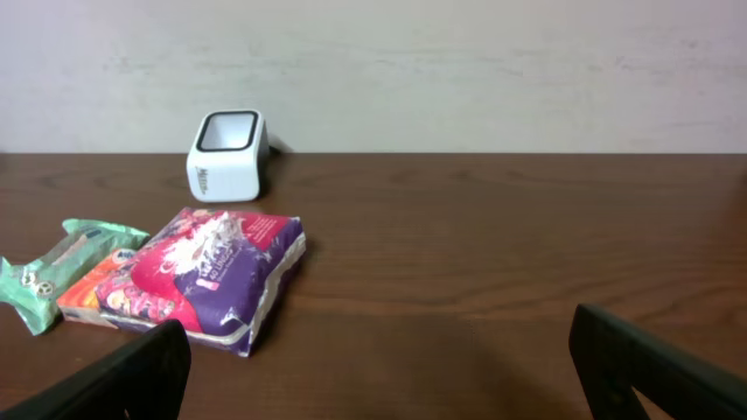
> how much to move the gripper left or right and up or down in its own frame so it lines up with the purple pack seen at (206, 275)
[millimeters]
It's 122 mm left and 90 mm down in the gripper's frame.
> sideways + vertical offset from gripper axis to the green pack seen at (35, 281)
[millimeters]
The in-plane displacement from the gripper axis to the green pack seen at (35, 281) amounts to 278 mm left and 113 mm down.
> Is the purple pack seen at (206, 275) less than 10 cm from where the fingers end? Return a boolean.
false
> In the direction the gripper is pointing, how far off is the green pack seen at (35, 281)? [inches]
7.2 in.
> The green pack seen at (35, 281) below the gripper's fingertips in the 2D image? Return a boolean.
False.
